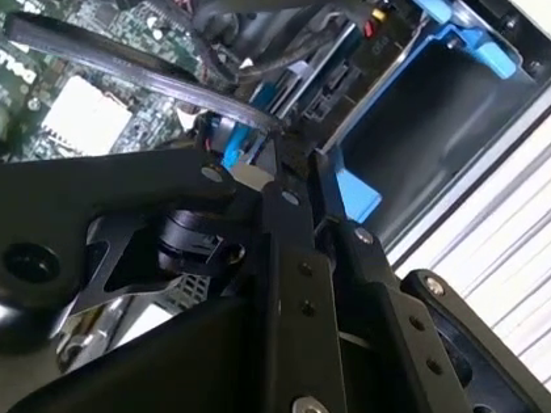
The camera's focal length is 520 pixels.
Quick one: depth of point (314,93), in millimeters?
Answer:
203 millimeters
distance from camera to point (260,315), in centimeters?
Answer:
8.2 centimeters
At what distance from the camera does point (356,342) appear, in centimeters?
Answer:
9.1 centimeters
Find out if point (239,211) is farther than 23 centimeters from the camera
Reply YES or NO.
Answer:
NO
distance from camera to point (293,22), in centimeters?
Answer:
24.5 centimeters
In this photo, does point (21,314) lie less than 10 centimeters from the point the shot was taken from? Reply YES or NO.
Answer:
YES
